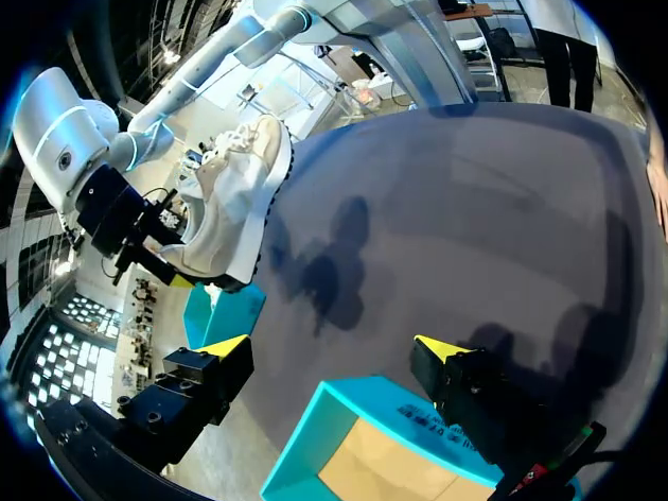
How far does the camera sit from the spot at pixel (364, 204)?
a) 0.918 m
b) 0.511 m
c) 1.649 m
b) 0.511 m
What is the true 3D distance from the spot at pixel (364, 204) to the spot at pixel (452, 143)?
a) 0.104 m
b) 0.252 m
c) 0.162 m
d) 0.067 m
b) 0.252 m
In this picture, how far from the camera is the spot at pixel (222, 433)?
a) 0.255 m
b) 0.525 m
b) 0.525 m
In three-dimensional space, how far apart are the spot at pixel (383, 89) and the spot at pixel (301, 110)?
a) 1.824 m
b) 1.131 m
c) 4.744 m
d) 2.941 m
a) 1.824 m
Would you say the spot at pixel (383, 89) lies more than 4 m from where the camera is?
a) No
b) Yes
a) No
